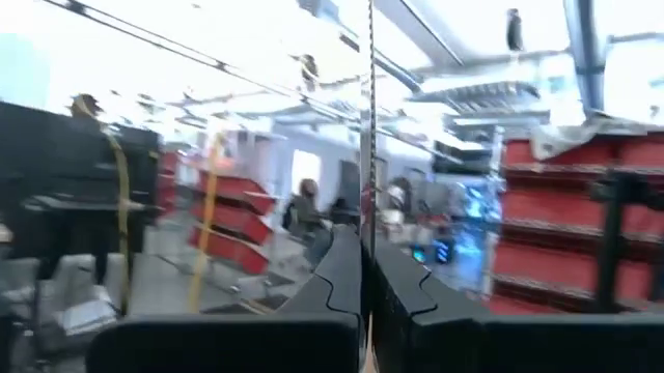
<question>The surface at [459, 228] — depth?
[A] 4.9 feet [B] 18.5 feet [C] 9.5 feet [D] 36.1 feet</question>
<answer>[B]</answer>
<question>What's the straight distance from the surface at [562, 83] over to the surface at [586, 232]?
[A] 4.8 feet [B] 22.2 feet [C] 10.4 feet</question>
<answer>[C]</answer>
<question>Check if the surface at [405, 104] is closer to camera than the surface at [586, 232].
[A] No [B] Yes</question>
<answer>[A]</answer>
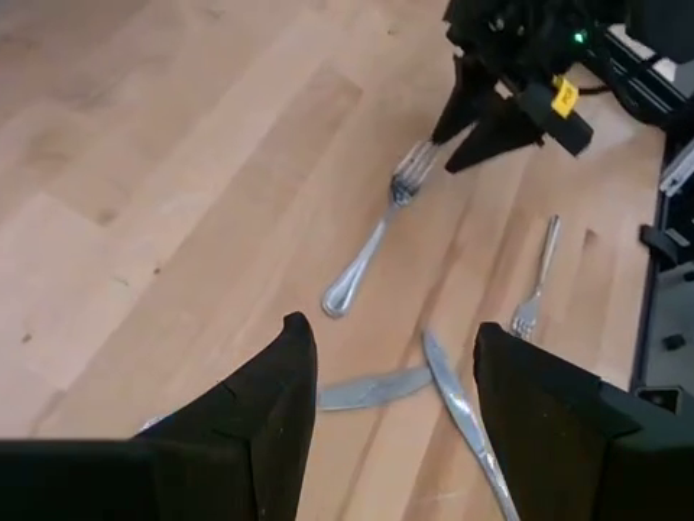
<question>The surface at [300, 126] — depth?
[A] 2.0 feet [B] 1.4 feet</question>
<answer>[B]</answer>
<question>What's the straight distance from the surface at [642, 216] over to the surface at [573, 381]?
[A] 1.2 feet [B] 2.0 feet</question>
<answer>[B]</answer>
<question>Check if the surface at [516, 265] is closer to camera than the surface at [220, 300].
[A] Yes [B] No</question>
<answer>[B]</answer>
